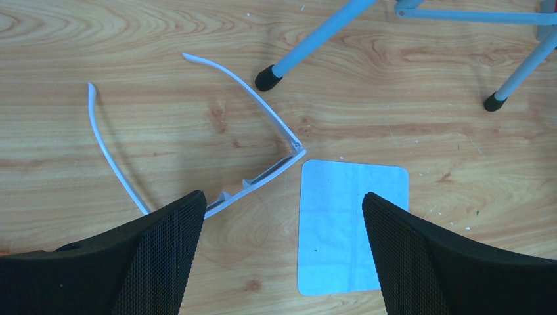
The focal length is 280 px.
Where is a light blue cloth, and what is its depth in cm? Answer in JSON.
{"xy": [335, 258], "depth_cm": 30.4}
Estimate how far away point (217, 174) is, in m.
0.279
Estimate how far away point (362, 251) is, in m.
0.314
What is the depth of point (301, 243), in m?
0.296
